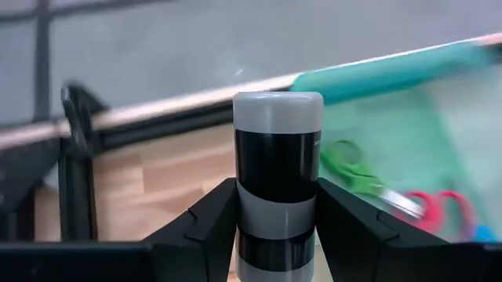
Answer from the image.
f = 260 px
<question>From the wrist camera view, how far is the paint bottle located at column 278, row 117 from the fingertips, in m?</question>
<answer>0.040 metres</answer>
